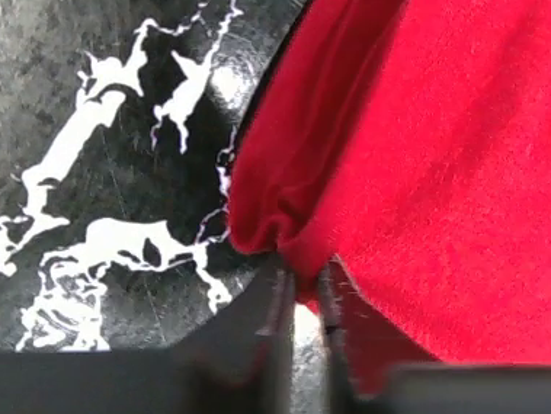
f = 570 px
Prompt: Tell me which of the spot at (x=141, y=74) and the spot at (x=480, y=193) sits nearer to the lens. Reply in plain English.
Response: In the comparison between the spot at (x=141, y=74) and the spot at (x=480, y=193), the closer to the camera is the spot at (x=141, y=74).

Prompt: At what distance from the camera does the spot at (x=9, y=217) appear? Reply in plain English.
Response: From the viewpoint of this photo, the spot at (x=9, y=217) is 13.0 cm away.

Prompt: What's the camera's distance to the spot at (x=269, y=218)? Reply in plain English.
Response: The camera is separated from the spot at (x=269, y=218) by 14.1 cm.

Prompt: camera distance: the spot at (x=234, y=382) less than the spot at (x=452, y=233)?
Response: Yes.

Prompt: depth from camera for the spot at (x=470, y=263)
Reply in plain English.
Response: Along the camera's viewing axis, the spot at (x=470, y=263) is 16.6 cm out.

